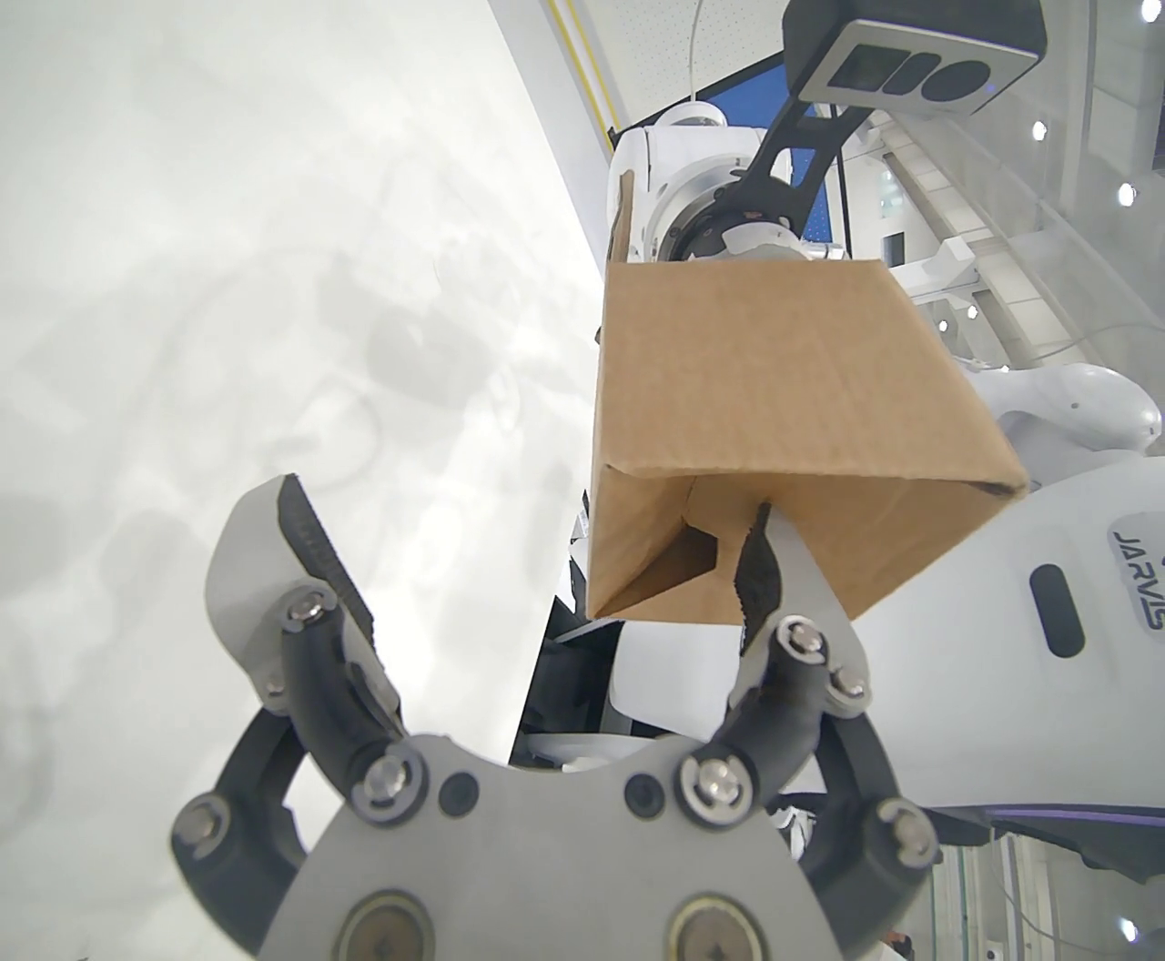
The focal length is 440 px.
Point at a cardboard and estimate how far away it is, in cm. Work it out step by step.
Pixel: (798, 385)
Opposite edges: (596, 409), (1003, 436)
Size in pixels = √((1003 - 596)² + (436 - 409)²) = 408 px
Actual size ≈ 8.1 cm
Depth = focal length · actual size / size in pixels = 440 · 8.1 / 408 = 8.7 cm
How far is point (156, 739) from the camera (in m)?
0.17
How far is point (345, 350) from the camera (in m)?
0.27
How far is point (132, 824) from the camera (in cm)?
15.7
